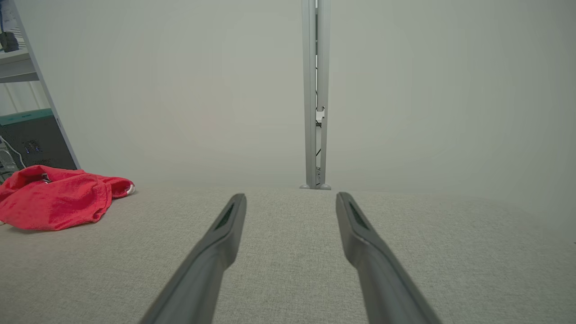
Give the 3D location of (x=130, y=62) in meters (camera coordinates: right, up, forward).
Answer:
(-0.514, 0.383, 0.709)

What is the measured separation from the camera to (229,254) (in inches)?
3.23

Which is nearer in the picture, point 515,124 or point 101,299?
point 101,299

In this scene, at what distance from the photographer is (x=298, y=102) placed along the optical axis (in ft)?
2.22

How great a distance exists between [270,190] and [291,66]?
1.267ft

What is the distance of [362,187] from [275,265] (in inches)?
21.88

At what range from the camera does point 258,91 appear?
68.2 cm

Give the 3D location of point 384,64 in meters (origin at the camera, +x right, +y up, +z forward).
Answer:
(0.263, 0.316, 0.601)

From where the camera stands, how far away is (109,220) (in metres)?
0.38

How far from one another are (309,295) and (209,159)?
26.59 inches

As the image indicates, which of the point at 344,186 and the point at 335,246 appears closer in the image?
the point at 335,246

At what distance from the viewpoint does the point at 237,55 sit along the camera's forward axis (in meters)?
0.65

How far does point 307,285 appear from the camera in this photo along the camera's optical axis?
0.24 meters

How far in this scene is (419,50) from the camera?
1.877 feet

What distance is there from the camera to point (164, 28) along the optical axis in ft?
2.14

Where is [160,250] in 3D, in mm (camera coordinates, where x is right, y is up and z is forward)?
(-173, -97, 299)

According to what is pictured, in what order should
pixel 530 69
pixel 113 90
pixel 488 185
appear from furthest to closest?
pixel 113 90
pixel 488 185
pixel 530 69

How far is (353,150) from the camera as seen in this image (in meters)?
0.71

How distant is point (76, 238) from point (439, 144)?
2.847 feet

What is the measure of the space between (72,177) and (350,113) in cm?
69.0

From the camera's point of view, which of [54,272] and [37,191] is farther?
[37,191]

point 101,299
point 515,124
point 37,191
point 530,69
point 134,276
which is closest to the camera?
point 101,299

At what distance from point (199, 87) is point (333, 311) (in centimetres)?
72.6
